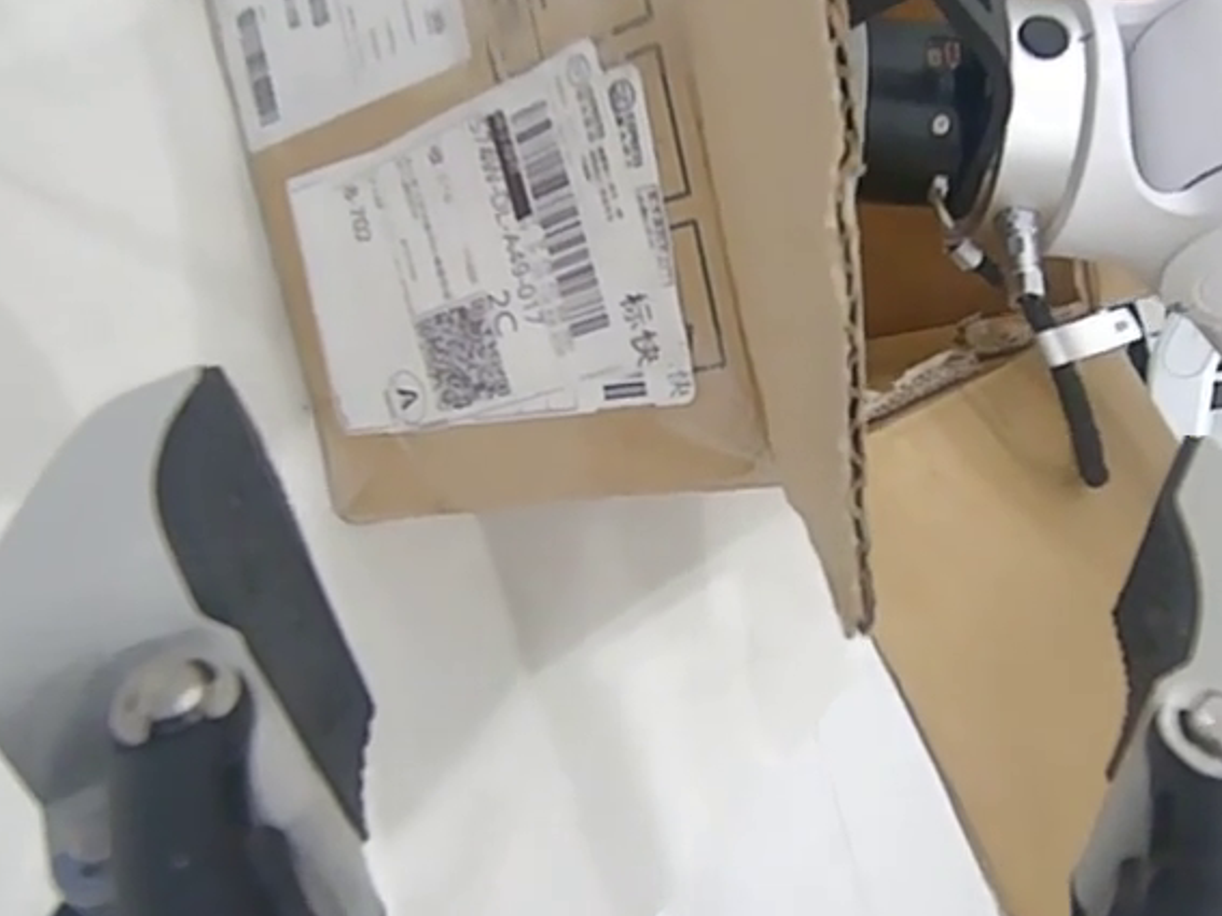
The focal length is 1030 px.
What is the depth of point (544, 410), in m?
0.26
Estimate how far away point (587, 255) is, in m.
0.24
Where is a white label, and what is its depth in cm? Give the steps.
Position in the image: (483, 264)
Edges: (459, 108), (523, 416)
Span in pixels = √((523 − 459)² + (416 − 108)²) = 315 px
Actual span ≈ 7.7 cm
Distance = focal length × actual span / span in pixels = 1030 × 7.7 / 315 = 25.2 cm
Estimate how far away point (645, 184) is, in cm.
22.0
